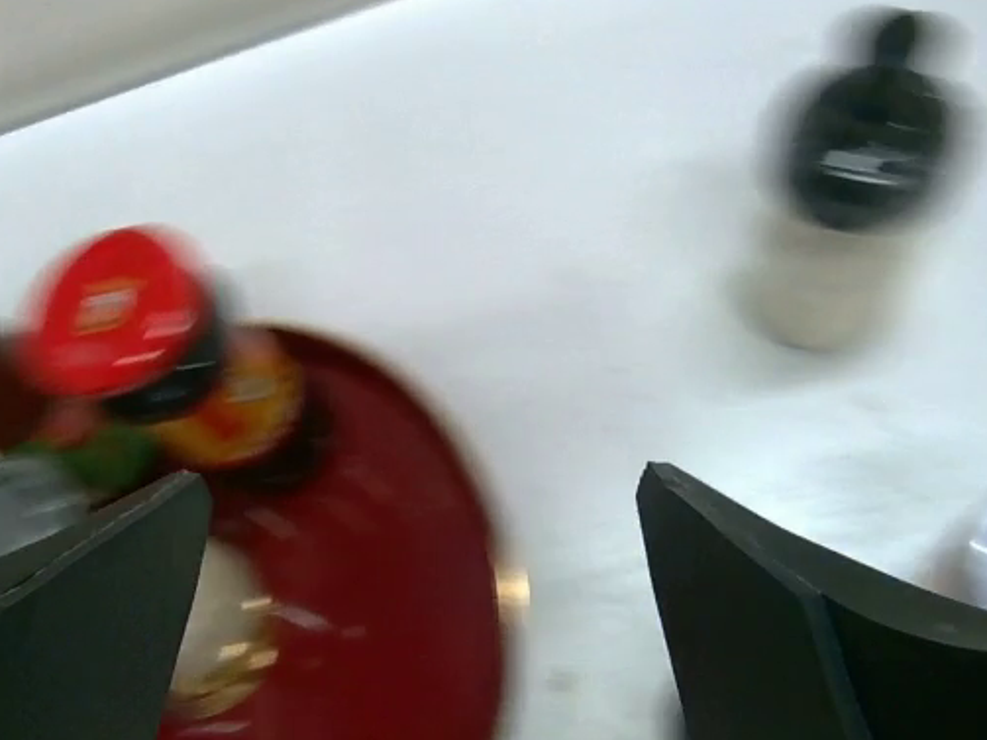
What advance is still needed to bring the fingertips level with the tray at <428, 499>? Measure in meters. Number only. 0.106
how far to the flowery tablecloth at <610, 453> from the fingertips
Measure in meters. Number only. no flowery tablecloth in view
